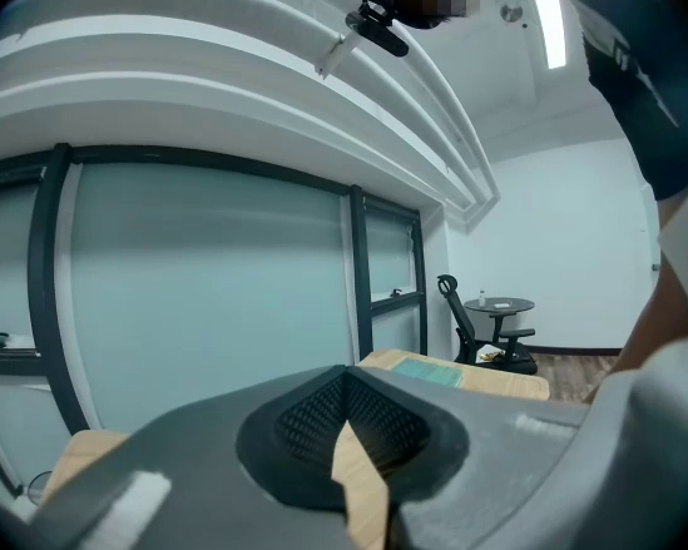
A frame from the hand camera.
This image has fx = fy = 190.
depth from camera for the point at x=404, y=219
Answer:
1695 millimetres
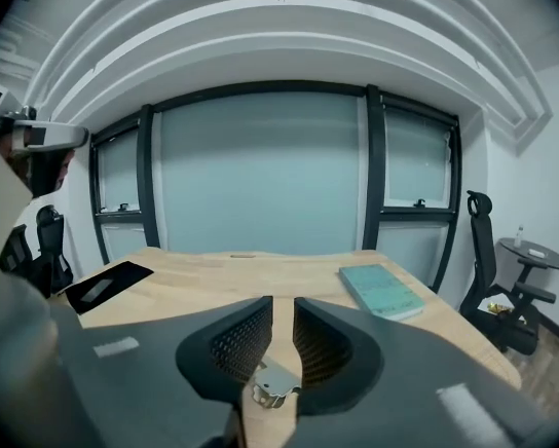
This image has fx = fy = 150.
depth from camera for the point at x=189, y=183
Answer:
998 millimetres
